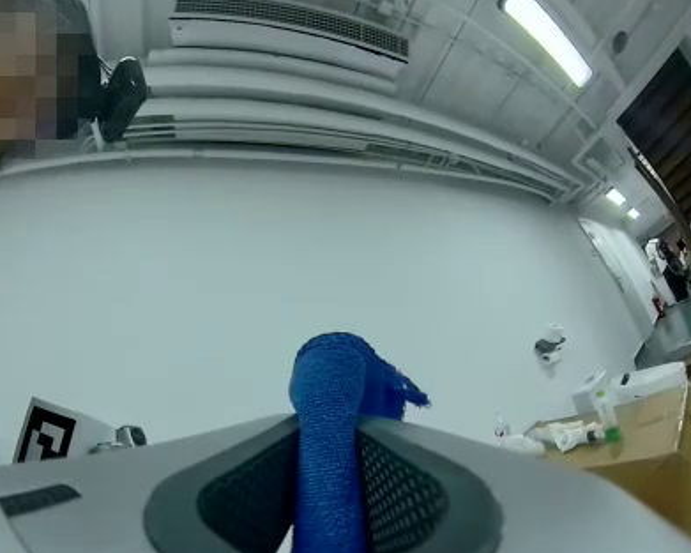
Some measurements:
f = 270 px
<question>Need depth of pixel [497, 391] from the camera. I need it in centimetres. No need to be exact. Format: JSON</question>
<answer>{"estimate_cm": 123}</answer>
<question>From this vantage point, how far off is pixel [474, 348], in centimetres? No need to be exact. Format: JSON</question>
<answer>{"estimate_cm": 133}</answer>
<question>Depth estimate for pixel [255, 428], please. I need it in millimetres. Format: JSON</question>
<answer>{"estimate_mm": 86}</answer>
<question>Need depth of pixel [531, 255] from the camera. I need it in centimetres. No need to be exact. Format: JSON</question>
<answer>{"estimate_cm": 212}</answer>
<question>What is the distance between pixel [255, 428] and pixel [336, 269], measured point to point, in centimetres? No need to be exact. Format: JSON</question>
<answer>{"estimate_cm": 124}</answer>
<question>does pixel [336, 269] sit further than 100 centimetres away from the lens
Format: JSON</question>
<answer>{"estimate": true}</answer>
